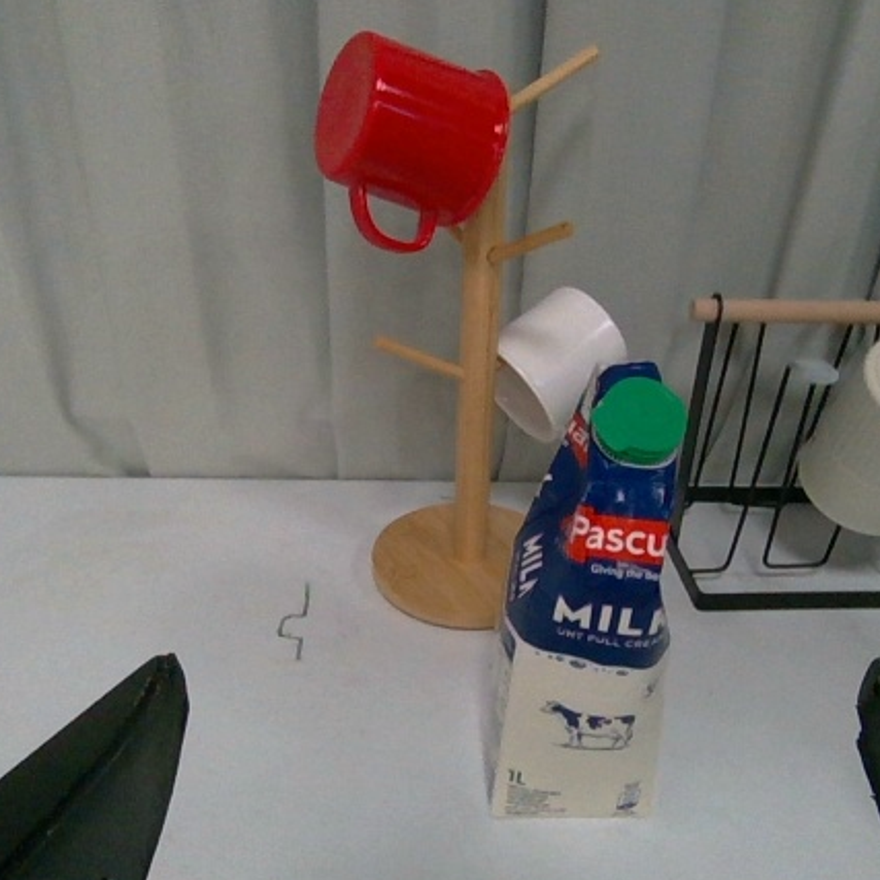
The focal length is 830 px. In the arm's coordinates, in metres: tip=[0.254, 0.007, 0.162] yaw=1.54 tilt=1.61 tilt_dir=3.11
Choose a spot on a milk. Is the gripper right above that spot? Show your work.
Milk: pixel (588, 604)
Going straight down, the gripper lands: below the image
Gap right in the image ≈ 0.052 m
Gap up in the image ≈ 0.165 m
Image right, in the arm's axes = (cos(yaw), sin(yaw)) = (cos(1.54), sin(1.54)) = (0.031, 1.000)
Image up, in the arm's axes = (-sin(yaw), cos(yaw)) = (-1.000, 0.031)
Move = gap right × image right + gap up × image up = 0.052 × (0.031, 1.000) + 0.165 × (-1.000, 0.031) = (-0.163, 0.057) m
Goal = tip + move = (0.254, 0.007) + (-0.163, 0.057) = (0.091, 0.064) m
Length of the move = √((-0.163)² + 0.057²) = 0.173 m
Lined up (within 0.02 m)? 0.173 ≥ 0.02, so no
